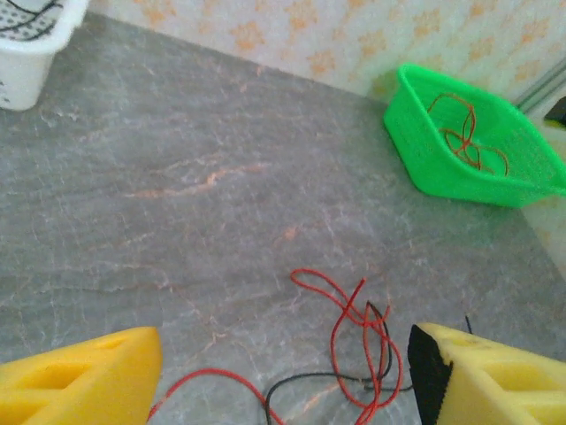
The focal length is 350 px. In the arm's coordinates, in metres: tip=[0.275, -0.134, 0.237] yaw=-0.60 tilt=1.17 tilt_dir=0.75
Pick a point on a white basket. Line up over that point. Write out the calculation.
White basket: pixel (30, 55)
Where the gripper would land: below the image
Offset right in the image ≈ -0.159 m
Offset up in the image ≈ 0.236 m
Image right, in the arm's axes = (cos(yaw), sin(yaw)) = (cos(-0.60), sin(-0.60)) = (0.825, -0.565)
Image up, in the arm's axes = (-sin(yaw), cos(yaw)) = (0.565, 0.825)
Move = offset right × image right + offset up × image up = -0.159 × (0.825, -0.565) + 0.236 × (0.565, 0.825) = (0.002, 0.285) m
Target = tip + move = (0.275, -0.134) + (0.002, 0.285) = (0.277, 0.151) m
Distance to move = √(0.002² + 0.285²) = 0.285 m
Lined up before the move (within 0.02 m)? 0.285 ≥ 0.02, so no
